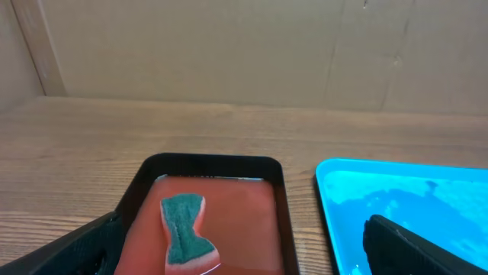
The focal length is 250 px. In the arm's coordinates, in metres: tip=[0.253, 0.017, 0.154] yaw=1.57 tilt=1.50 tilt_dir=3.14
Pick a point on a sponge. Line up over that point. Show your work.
Sponge: at (192, 253)
Spot straight below the gripper: below the image
Error right in the image ~ -0.043 m
Error up in the image ~ 0.080 m
Image right, in the arm's axes = (cos(yaw), sin(yaw)) = (cos(1.57), sin(1.57)) = (0.001, 1.000)
Image up, in the arm's axes = (-sin(yaw), cos(yaw)) = (-1.000, 0.001)
Move = error right * image right + error up * image up = -0.043 * (0.001, 1.000) + 0.080 * (-1.000, 0.001) = (-0.080, -0.043) m
Target = tip + move = (0.253, 0.017) + (-0.080, -0.043) = (0.173, -0.026) m
Distance to move = sqrt((-0.080)**2 + (-0.043)**2) = 0.091 m
Lined up already (within 0.02 m)? 0.091 >= 0.02, so no
